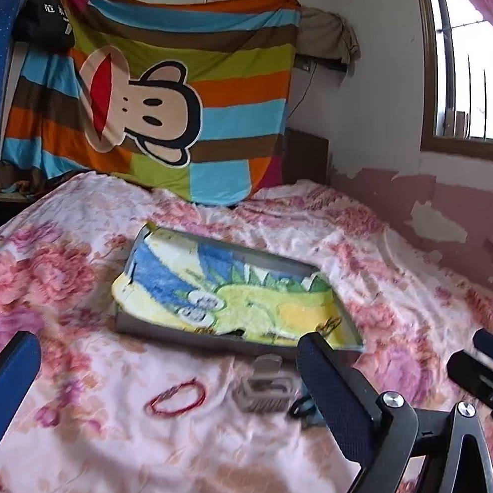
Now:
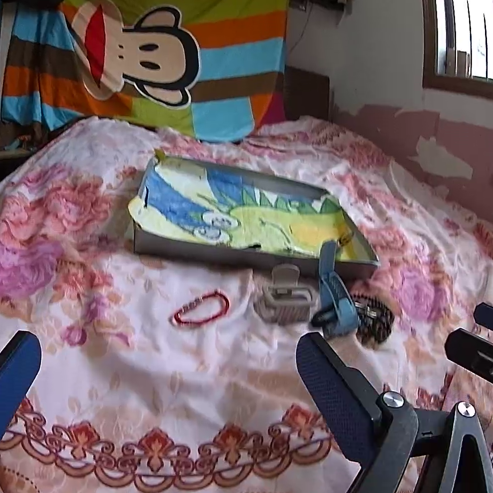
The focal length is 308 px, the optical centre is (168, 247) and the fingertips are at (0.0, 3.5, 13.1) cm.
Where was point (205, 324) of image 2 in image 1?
[179, 414]
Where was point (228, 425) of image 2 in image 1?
out of view
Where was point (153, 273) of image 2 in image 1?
[132, 356]
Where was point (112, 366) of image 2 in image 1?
[82, 453]
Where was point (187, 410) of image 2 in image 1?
out of view
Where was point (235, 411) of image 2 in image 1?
out of view
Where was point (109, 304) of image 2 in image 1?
[84, 388]
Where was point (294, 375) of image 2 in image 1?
[264, 474]
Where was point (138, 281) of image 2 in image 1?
[115, 365]
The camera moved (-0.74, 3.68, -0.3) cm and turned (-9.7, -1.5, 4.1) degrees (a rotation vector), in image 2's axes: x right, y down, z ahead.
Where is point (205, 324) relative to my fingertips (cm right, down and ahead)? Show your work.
Match in image 1: (179, 414)
Lens distortion: too large to triangulate
Depth by eye ≈ 28.6 cm
Right of the camera ≈ 3.5 cm
Down from the camera ≈ 7.3 cm
From the fingertips = (right, down, depth) - fingertips = (3.5, 7.3, 28.6) - (0.0, 3.5, 13.1) = (3.5, 3.8, 15.5) cm
If I closed now, would that point be between the fingertips? no
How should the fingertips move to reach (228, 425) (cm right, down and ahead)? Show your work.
Match in image 1: out of view, so can't triangulate
Depth by eye ≈ 18.5 cm
Right of the camera ≈ 4.1 cm
Down from the camera ≈ 12.3 cm
From the fingertips = (right, down, depth) - fingertips = (4.1, 12.3, 18.5) - (0.0, 3.5, 13.1) = (4.1, 8.8, 5.4) cm
If I closed now, would that point be between the fingertips? no
